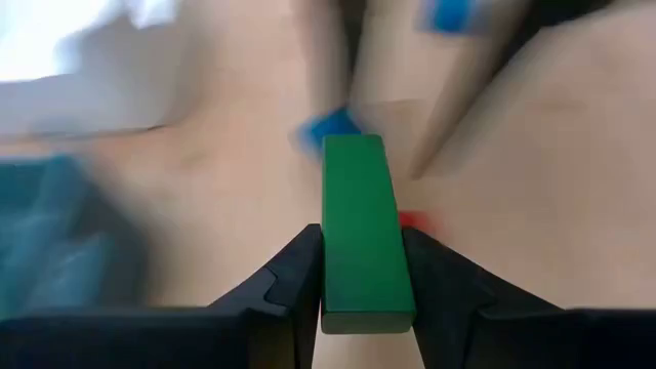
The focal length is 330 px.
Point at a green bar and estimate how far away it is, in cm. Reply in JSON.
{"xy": [367, 303], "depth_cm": 8.3}
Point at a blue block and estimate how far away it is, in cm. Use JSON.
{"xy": [335, 123], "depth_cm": 19.5}
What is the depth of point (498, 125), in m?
0.205
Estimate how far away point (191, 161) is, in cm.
21.5
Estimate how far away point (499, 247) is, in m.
0.171
